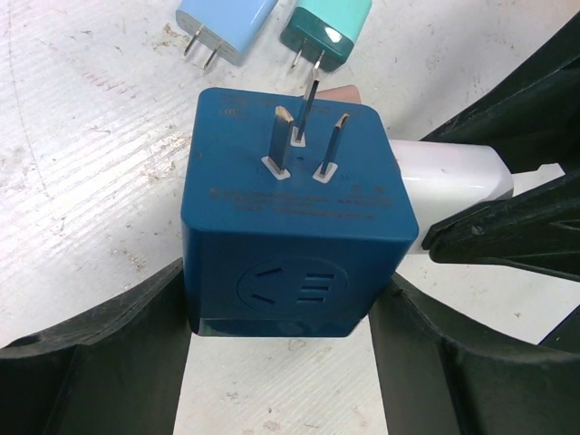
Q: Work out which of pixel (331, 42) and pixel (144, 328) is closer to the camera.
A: Pixel (144, 328).
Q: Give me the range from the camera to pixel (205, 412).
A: 25.4 cm.
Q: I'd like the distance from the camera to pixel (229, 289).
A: 10.8 cm.
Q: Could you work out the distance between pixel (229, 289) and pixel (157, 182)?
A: 14.6 cm.
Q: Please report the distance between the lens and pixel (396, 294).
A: 10.5 cm.
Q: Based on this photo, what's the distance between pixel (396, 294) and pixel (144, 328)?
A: 6.5 cm.
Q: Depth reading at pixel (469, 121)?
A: 14.1 cm.
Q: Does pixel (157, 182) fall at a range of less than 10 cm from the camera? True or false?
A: False.
